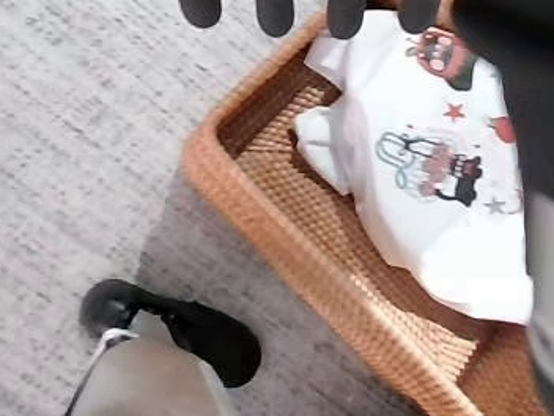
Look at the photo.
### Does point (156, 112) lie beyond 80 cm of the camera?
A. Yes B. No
B

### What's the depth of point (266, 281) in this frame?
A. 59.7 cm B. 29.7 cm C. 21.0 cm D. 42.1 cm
A

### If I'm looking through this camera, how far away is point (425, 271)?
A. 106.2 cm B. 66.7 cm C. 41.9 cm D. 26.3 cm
C

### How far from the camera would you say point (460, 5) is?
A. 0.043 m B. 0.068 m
B

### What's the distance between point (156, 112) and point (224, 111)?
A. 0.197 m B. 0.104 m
A

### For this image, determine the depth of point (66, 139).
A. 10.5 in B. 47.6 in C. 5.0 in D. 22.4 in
D

